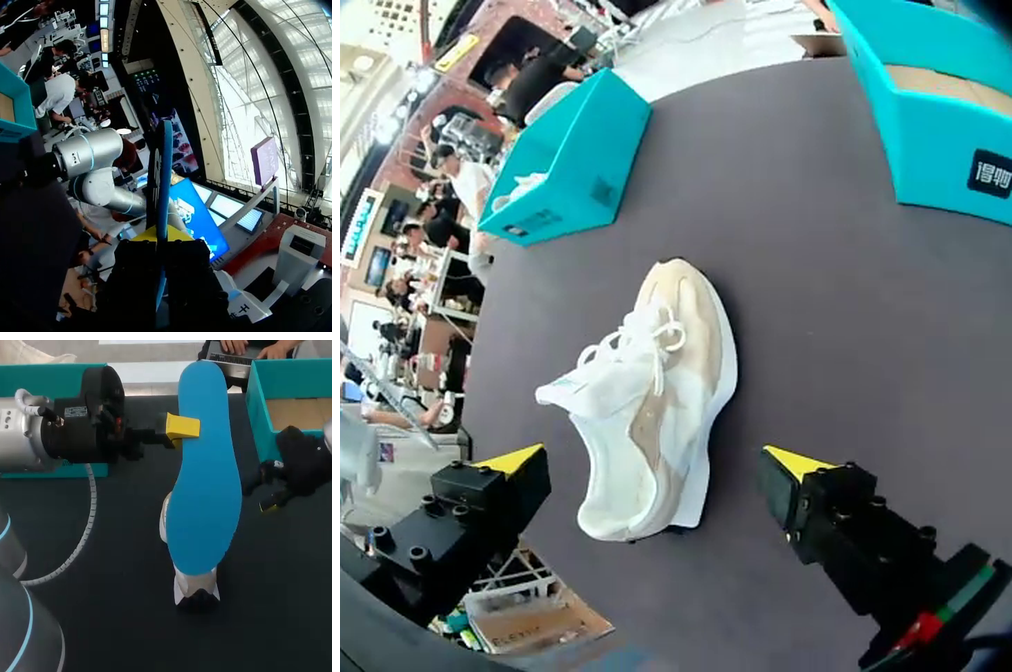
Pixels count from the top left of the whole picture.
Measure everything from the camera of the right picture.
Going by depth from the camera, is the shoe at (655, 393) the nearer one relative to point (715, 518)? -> yes
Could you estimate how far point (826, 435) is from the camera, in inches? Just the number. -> 9.0
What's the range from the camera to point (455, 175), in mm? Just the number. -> 1568
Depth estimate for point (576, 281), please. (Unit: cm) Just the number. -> 48.3
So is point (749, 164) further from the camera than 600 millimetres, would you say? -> no
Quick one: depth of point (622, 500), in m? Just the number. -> 0.237
